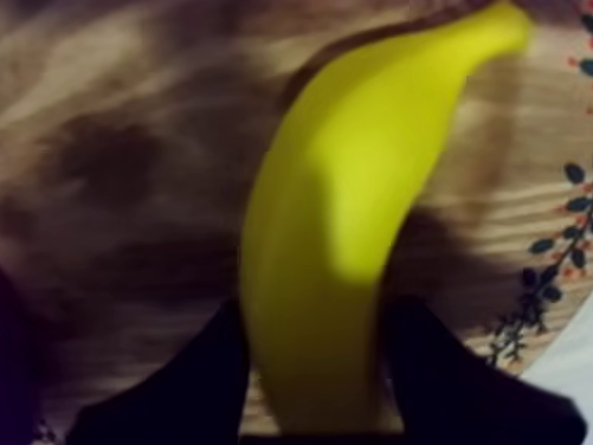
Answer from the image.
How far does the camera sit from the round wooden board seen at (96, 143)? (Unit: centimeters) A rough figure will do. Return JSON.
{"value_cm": 11}
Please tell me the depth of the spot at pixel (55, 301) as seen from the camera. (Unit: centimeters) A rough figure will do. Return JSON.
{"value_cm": 14}
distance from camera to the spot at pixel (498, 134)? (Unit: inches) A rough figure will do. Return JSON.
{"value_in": 4}
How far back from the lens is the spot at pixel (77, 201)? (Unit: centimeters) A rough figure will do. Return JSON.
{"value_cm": 12}
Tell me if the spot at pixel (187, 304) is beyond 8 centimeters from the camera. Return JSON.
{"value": true}
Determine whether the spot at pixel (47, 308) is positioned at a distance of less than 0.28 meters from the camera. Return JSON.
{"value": true}
